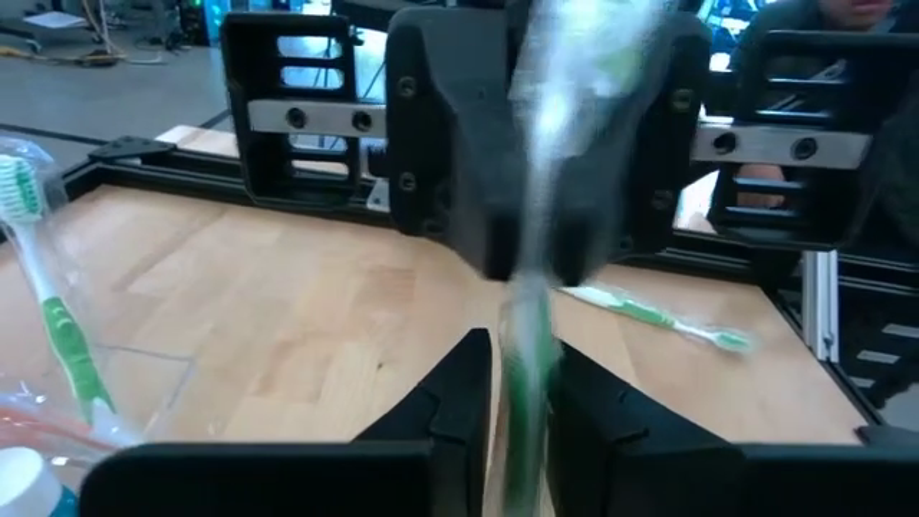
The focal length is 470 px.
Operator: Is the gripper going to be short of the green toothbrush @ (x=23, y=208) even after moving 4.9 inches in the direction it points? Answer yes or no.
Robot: no
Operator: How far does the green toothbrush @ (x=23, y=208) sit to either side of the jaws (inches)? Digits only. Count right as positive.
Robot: -7.7
